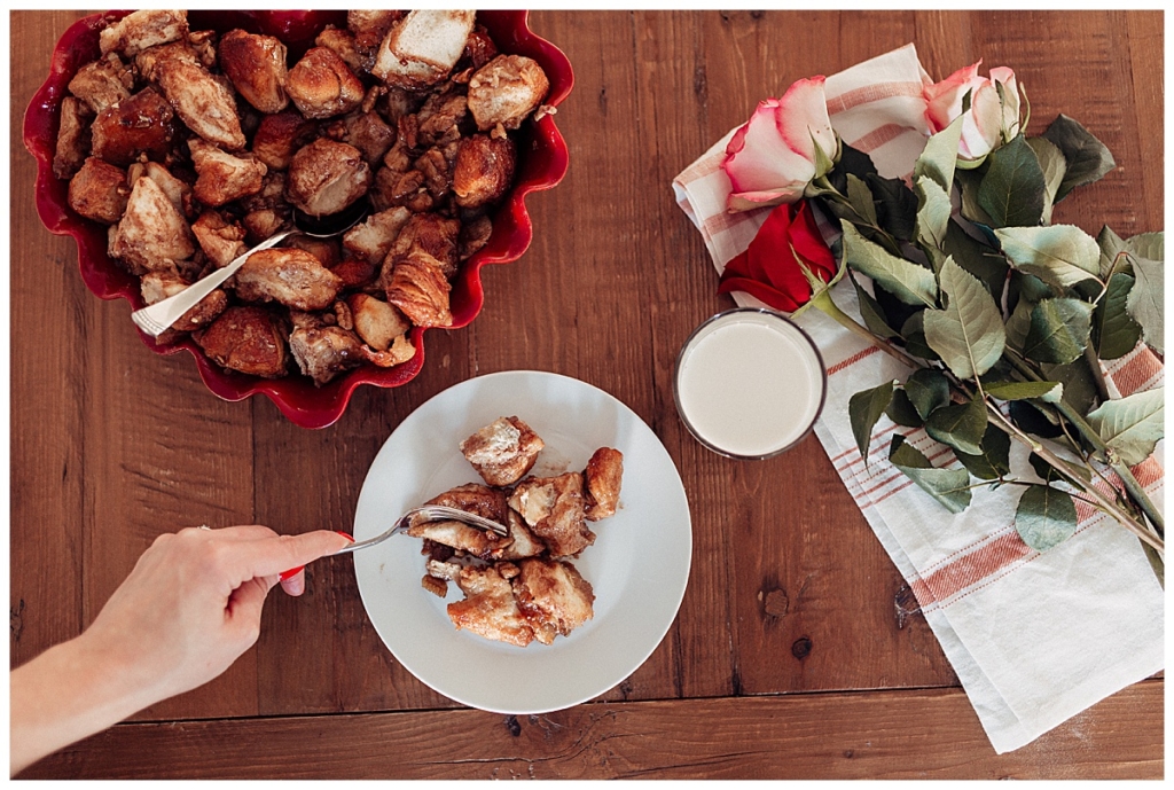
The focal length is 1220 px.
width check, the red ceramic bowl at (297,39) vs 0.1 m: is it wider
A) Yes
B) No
A)
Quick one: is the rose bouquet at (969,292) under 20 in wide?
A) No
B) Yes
B)
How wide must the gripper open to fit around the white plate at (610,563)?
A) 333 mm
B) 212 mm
B)
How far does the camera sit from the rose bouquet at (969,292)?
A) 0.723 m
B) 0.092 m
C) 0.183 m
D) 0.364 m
A)
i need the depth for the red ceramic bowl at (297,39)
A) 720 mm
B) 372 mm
A)
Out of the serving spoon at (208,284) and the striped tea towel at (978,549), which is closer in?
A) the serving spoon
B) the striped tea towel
A)
